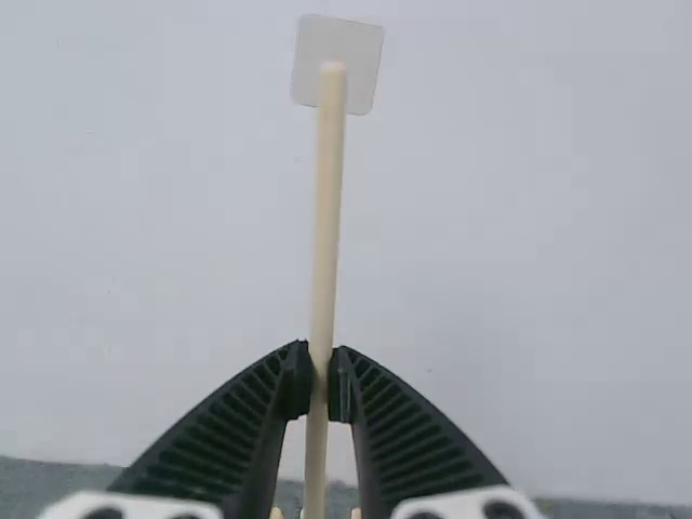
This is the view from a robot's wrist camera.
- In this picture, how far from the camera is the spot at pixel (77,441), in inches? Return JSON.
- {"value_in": 17.7}
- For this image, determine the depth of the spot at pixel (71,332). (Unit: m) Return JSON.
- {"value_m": 0.407}
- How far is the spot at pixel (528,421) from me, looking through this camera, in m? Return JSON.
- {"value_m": 0.429}
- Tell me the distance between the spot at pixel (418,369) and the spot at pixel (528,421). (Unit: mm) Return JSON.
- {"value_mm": 111}
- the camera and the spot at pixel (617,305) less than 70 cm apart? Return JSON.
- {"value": true}
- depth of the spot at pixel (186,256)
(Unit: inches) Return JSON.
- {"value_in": 14.9}
